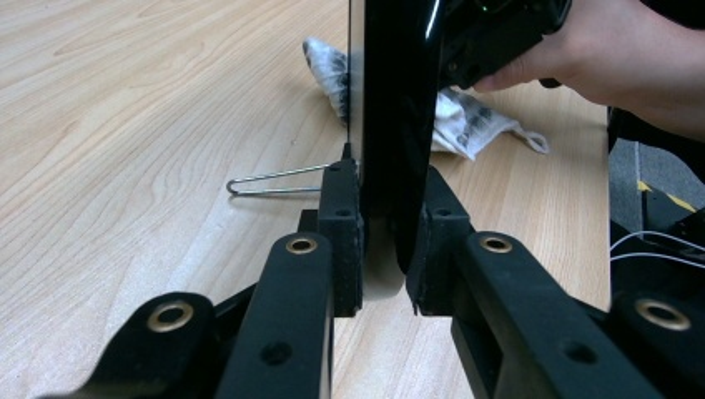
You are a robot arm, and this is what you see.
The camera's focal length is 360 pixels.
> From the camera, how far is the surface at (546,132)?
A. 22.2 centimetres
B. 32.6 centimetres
B.
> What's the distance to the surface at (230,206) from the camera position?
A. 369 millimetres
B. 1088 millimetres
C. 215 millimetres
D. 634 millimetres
C.
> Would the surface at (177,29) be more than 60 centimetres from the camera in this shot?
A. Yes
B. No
B.
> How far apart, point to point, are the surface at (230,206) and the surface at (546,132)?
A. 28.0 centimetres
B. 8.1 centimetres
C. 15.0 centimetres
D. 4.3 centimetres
A.
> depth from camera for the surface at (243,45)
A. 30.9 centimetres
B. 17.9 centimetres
A.
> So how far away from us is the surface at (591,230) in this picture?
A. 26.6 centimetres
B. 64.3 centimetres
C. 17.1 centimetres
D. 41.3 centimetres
A.
